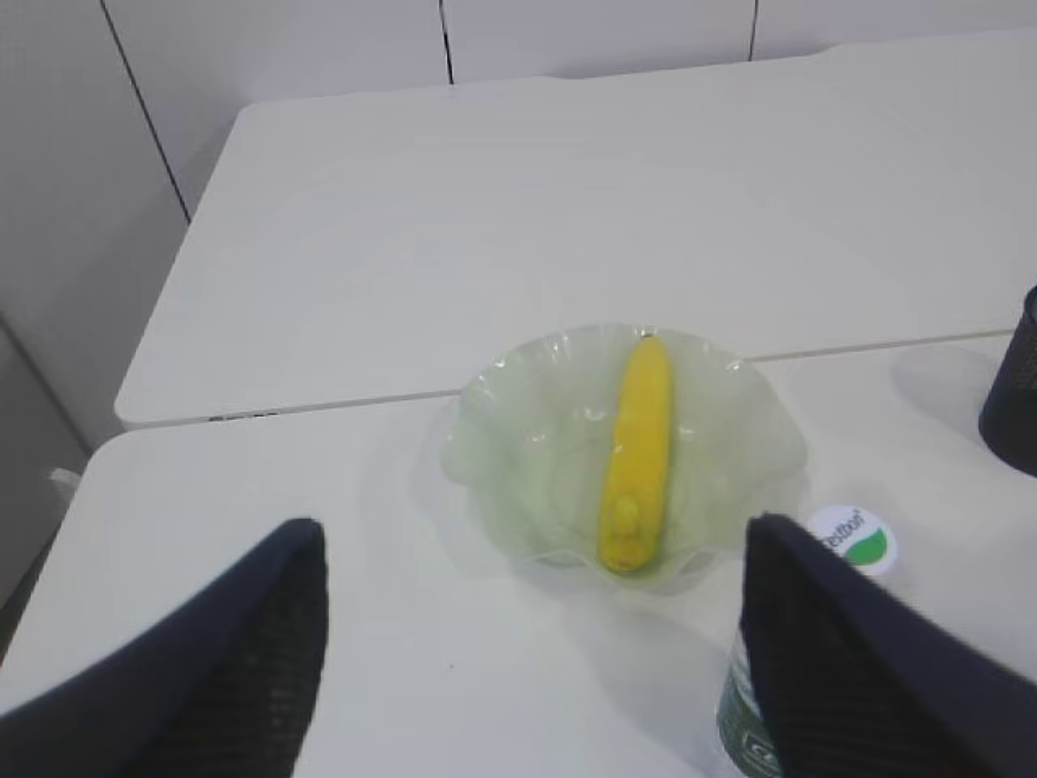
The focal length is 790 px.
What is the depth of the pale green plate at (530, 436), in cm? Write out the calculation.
Physical span ≈ 22.6 cm
Edges: (458, 415), (798, 490)
Span in pixels = √((798 - 458)² + (490 - 415)²) = 348 px
Distance = focal length · physical span / span in pixels = 790 · 22.6 / 348 = 51.3 cm
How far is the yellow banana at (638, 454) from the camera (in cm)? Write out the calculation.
Physical span ≈ 3.6 cm
Edges: (612, 451), (668, 459)
Span in pixels = √((668 - 612)² + (459 - 451)²) = 57 px
Distance = focal length · physical span / span in pixels = 790 · 3.6 / 57 = 49.9 cm
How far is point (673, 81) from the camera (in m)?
1.009
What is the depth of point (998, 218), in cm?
73.3
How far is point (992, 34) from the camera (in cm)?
104.3
